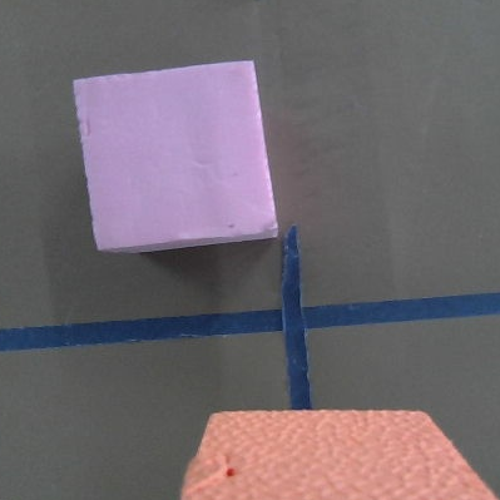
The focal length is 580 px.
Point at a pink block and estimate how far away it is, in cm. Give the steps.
Location: (172, 137)
Edges: (85, 169), (264, 147)
Size in pixels = √((264 − 85)² + (169 − 147)²) = 180 px
Actual size ≈ 6.1 cm
Depth = focal length × actual size / size in pixels = 580 × 6.1 / 180 = 19.7 cm
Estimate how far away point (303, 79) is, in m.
0.26
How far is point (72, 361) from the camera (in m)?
0.26
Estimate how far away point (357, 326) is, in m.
0.26
